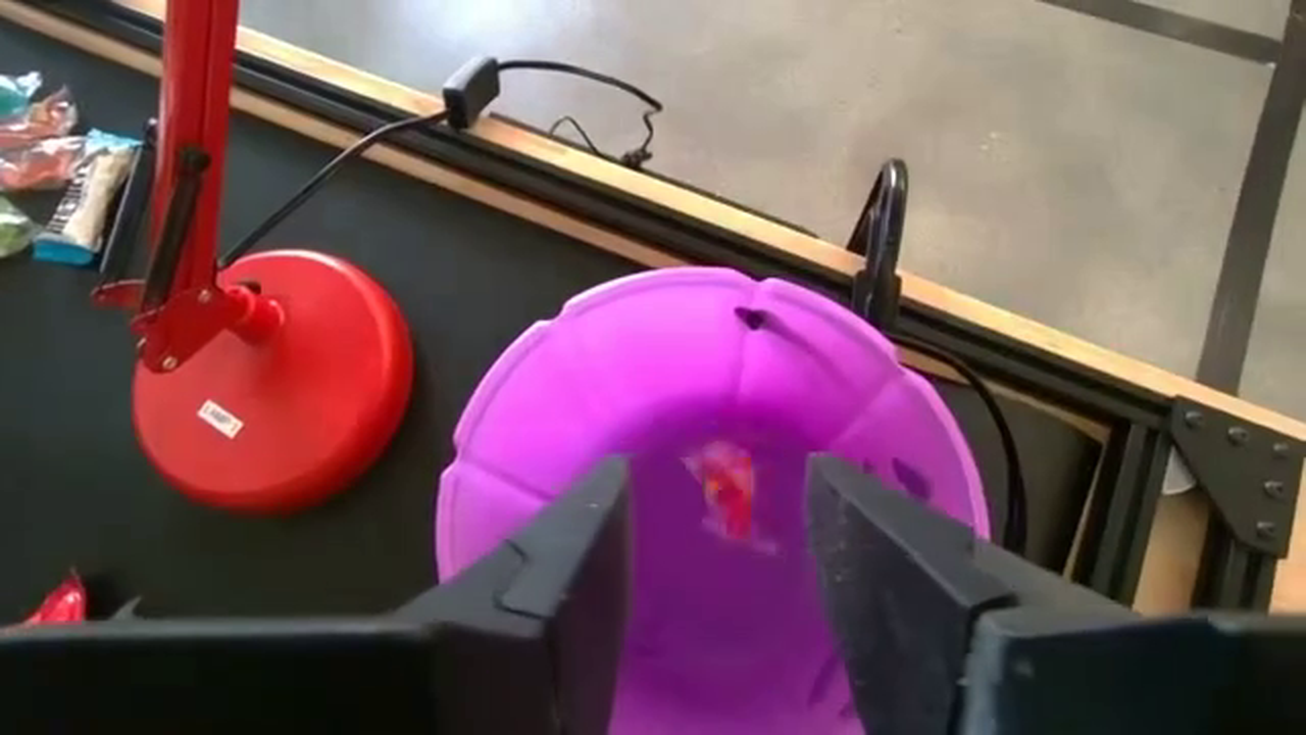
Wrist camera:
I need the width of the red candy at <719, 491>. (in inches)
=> The real width of the red candy at <719, 491> is roughly 1.1 inches.
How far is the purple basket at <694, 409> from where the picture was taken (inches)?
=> From where the picture was taken, the purple basket at <694, 409> is about 13.3 inches away.
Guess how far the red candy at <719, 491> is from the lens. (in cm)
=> The z-distance from the camera to the red candy at <719, 491> is 33.8 centimetres.
